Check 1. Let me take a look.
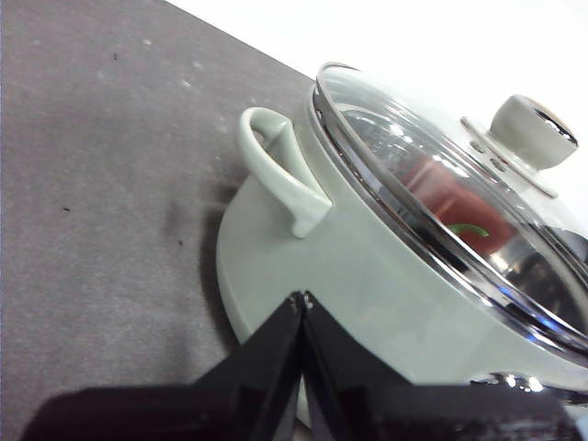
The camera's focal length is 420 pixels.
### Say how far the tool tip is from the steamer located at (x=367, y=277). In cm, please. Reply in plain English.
The distance from the fingertips to the steamer located at (x=367, y=277) is 6.2cm.

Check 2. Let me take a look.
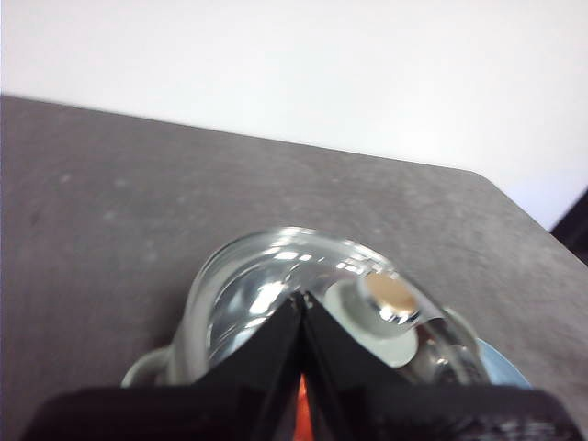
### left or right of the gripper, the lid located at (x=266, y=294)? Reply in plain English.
Horizontally, the lid located at (x=266, y=294) is offset from the gripper to the left.

